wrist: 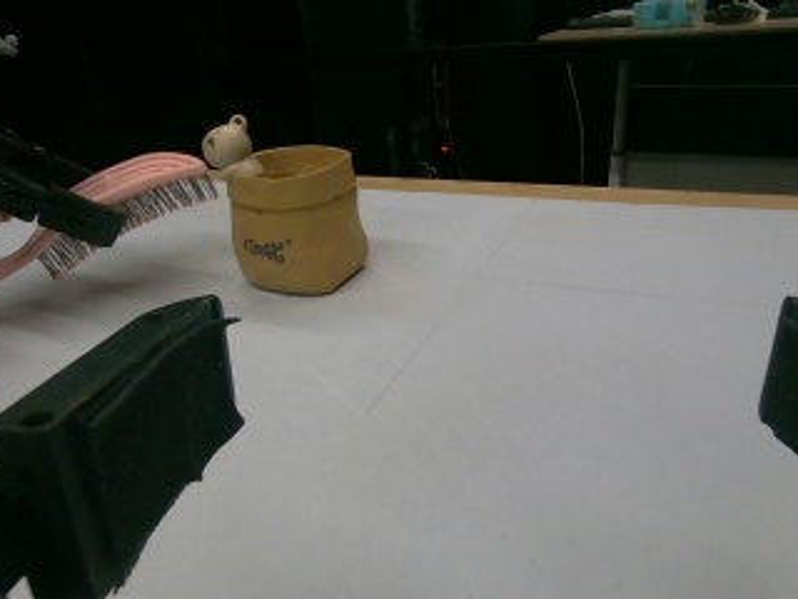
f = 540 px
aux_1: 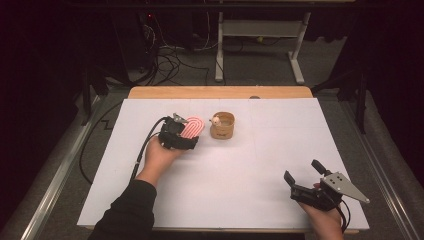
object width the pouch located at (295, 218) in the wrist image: 7.6 centimetres
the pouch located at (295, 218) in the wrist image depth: 31.1 centimetres
